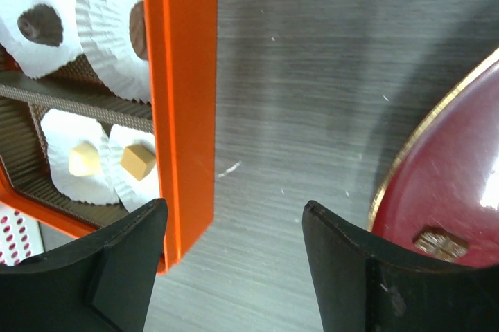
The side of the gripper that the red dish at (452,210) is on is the right.
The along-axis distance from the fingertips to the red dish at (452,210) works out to 5 millimeters.
